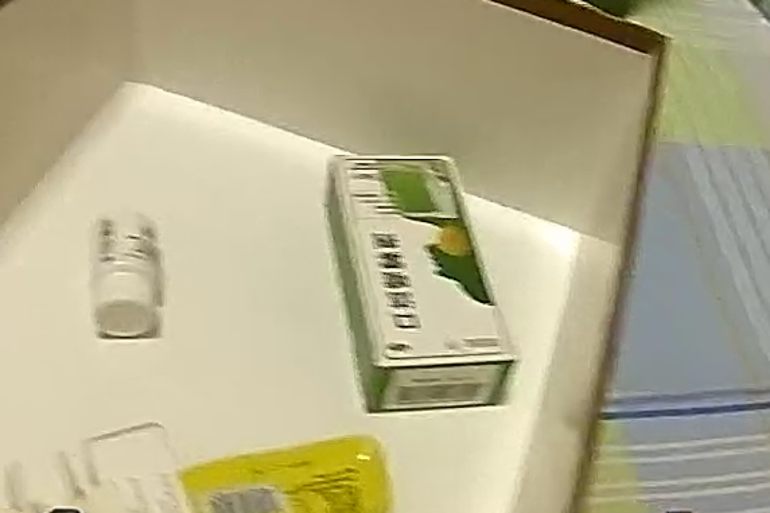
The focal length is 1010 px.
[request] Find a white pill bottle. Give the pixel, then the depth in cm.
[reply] (128, 275), 38.5 cm
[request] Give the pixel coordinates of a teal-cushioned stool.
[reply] not in view
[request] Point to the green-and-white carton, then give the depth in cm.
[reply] (422, 279), 39.9 cm
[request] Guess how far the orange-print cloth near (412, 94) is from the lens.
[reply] not found
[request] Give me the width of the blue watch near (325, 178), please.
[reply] not in this picture
